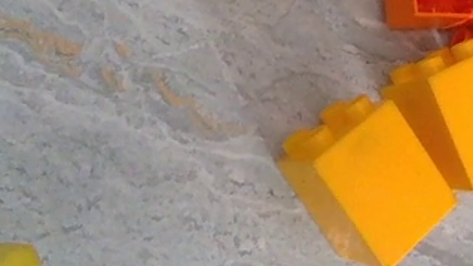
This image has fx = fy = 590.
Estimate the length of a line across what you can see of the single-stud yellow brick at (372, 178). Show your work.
True size ≈ 4.1 cm
Endpoints: (314, 218), (422, 145)
Size in pixels = √((422 − 314)² + (218 − 145)²) = 130 px
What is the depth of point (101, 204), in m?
0.165
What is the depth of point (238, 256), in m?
0.178
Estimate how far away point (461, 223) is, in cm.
21.1
